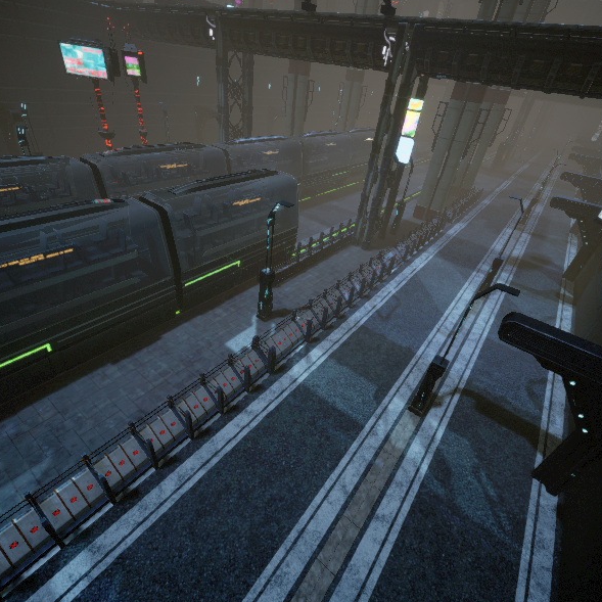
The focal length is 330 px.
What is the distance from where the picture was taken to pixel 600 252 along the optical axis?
19408 millimetres

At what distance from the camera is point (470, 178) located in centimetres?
3448

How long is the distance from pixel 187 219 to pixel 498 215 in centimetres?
3169

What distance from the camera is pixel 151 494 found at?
8.78 m

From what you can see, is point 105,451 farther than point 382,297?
No

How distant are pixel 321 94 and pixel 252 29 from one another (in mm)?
36581

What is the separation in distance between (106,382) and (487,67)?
66.3 ft

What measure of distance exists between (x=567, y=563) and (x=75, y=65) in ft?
95.4

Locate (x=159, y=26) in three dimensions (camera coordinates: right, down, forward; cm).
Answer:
(-1075, -2094, 2505)

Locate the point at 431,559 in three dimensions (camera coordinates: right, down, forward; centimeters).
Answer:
(331, 655, 825)

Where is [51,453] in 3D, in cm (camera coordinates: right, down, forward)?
(-709, 432, 936)

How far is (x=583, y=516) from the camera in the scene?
855 cm

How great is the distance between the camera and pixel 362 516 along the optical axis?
8.87 metres

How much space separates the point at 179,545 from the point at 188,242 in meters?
12.6

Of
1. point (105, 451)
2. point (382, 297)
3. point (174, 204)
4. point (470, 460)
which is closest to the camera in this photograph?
point (105, 451)

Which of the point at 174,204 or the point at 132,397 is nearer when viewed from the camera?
the point at 132,397

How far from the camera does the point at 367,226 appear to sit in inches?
852

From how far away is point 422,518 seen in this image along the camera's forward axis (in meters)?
9.00

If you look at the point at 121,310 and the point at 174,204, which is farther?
the point at 174,204

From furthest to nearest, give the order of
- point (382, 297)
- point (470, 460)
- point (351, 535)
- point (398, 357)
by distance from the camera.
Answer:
point (382, 297), point (398, 357), point (470, 460), point (351, 535)

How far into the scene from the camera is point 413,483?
32.0 ft

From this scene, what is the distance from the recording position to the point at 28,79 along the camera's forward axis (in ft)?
83.4

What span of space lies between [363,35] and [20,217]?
17.6 meters
